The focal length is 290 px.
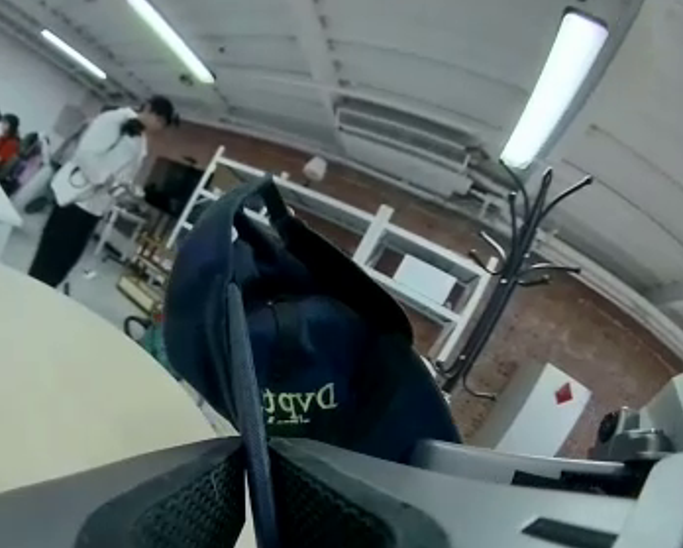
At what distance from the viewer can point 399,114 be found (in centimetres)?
256.9

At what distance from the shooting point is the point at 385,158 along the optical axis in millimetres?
2997

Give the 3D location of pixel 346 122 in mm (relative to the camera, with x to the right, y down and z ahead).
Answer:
(98, -1443, 2773)

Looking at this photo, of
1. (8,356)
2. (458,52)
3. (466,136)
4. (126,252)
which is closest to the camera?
(8,356)

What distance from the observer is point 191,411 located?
1.472ft

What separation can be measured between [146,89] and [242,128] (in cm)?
205.4

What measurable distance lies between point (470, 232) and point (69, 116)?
6.449 m

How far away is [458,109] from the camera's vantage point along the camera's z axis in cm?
229.9

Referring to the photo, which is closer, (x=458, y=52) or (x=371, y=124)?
(x=458, y=52)

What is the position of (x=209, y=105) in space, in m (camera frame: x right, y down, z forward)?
(-1.844, -2.614, 3.881)

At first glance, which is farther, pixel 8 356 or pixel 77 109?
pixel 77 109

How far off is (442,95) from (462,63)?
386mm

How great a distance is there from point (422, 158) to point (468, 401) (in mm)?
2327

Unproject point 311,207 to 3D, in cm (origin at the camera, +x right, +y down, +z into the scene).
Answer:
(-31.1, -72.7, 322.2)

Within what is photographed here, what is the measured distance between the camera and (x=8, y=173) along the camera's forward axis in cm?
184.3

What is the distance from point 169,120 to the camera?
1.524 m

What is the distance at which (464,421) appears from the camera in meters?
2.811

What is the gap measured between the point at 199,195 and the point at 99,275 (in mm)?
1467

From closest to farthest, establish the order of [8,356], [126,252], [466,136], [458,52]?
[8,356] → [458,52] → [466,136] → [126,252]

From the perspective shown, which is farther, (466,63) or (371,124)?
(371,124)

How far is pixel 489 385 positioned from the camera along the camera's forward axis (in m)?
2.846

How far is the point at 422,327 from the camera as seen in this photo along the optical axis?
2.994m

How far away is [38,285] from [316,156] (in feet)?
11.359
